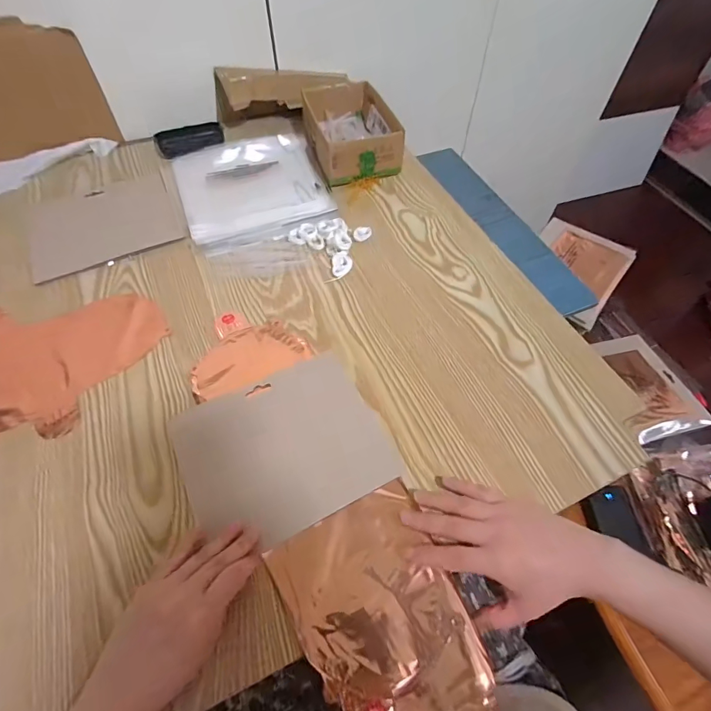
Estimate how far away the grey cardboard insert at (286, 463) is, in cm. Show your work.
Edge pixels: (187, 497), (378, 415)
True span: about 21.0 cm
Span in pixels = sqrt((378 - 187)^2 + (497 - 415)^2) = 208 px
Focal length: about 410 px
Distance from the camera = focal length * true span / span in pixels = 410 * 21.0 / 208 = 41.4 cm
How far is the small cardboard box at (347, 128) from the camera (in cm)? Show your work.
Edge pixels: (348, 81), (348, 184)
True span: about 17.2 cm
Span in pixels = 184 - 81 = 103 px
Distance from the camera = focal length * true span / span in pixels = 410 * 17.2 / 103 = 68.5 cm
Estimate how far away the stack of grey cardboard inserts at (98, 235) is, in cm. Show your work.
Edge pixels: (29, 247), (178, 200)
True span: about 22.6 cm
Span in pixels = sqrt((178 - 29)^2 + (247 - 200)^2) = 156 px
Distance from the camera = focal length * true span / span in pixels = 410 * 22.6 / 156 = 59.4 cm
